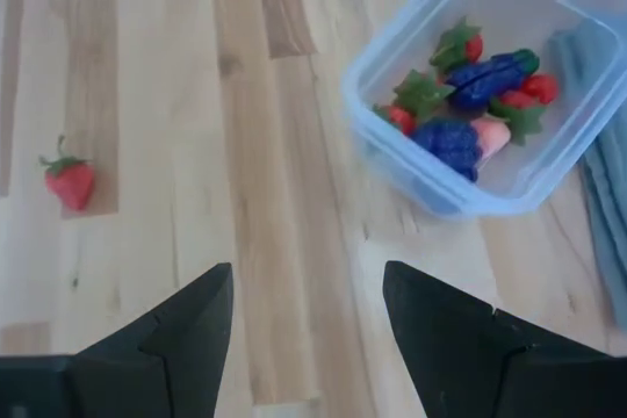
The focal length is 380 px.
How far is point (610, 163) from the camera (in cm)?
26.3
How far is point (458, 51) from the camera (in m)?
0.276
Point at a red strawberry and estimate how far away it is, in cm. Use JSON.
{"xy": [540, 86], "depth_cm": 27.0}
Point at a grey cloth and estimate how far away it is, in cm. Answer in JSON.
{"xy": [614, 155], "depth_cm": 26.2}
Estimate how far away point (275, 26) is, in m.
0.327
